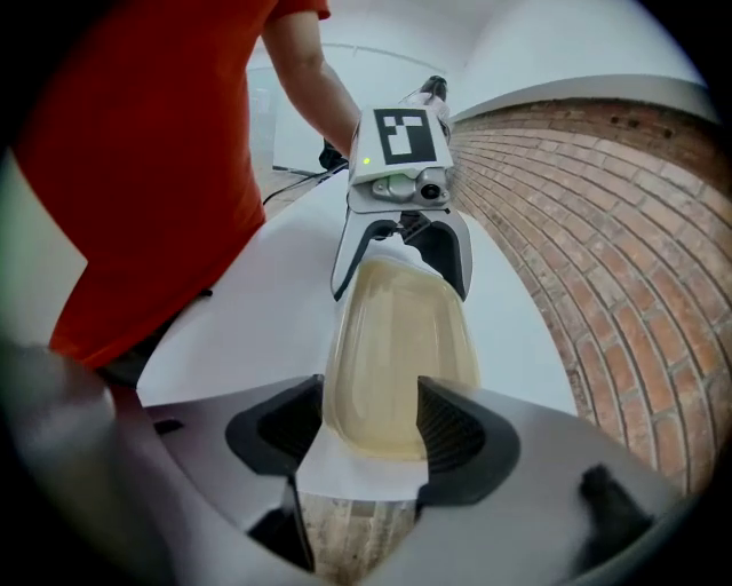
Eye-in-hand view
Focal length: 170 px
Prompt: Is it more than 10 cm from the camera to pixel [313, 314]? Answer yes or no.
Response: yes

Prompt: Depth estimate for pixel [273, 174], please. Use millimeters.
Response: 2417 mm

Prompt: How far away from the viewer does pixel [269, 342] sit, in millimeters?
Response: 156 mm

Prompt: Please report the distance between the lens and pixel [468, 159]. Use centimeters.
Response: 113.0 cm

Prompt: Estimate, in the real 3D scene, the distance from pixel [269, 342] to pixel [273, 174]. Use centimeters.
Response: 343.0 cm

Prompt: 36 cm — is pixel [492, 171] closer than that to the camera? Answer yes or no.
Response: no

